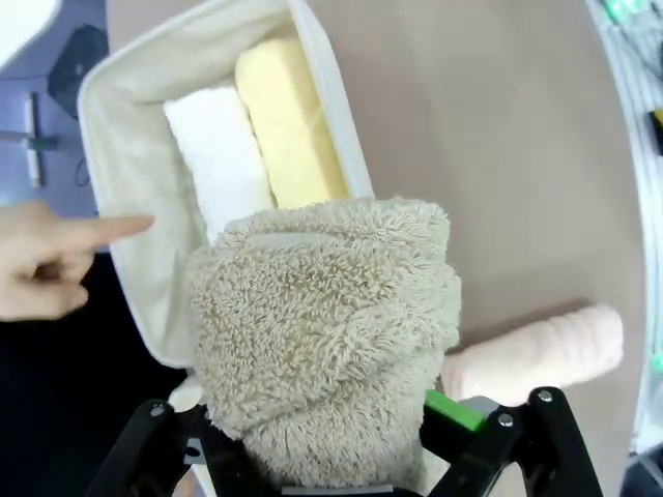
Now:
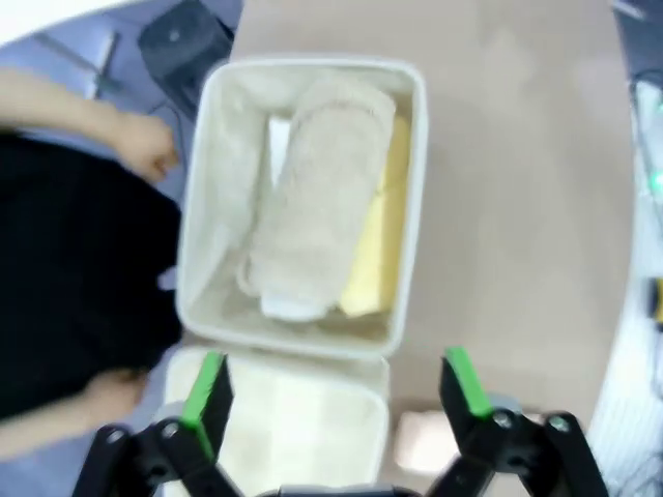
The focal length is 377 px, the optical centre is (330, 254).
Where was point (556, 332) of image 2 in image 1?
[571, 206]
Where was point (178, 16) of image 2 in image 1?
[74, 49]
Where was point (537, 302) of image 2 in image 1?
[536, 180]
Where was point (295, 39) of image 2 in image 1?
[163, 14]
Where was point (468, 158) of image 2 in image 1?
[394, 51]
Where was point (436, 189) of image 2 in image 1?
[372, 99]
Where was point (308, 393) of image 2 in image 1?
hidden
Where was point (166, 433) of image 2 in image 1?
on the gripper
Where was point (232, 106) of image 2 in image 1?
[118, 111]
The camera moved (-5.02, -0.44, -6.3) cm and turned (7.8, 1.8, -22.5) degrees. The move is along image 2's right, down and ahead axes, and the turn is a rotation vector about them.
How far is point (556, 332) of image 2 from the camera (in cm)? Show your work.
Same point in image 1: (571, 206)
Lens distortion: too large to triangulate
Depth ≈ 42.0 cm
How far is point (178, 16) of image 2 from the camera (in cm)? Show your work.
Same point in image 1: (74, 49)
Lens distortion: too large to triangulate
Depth ≈ 107.7 cm
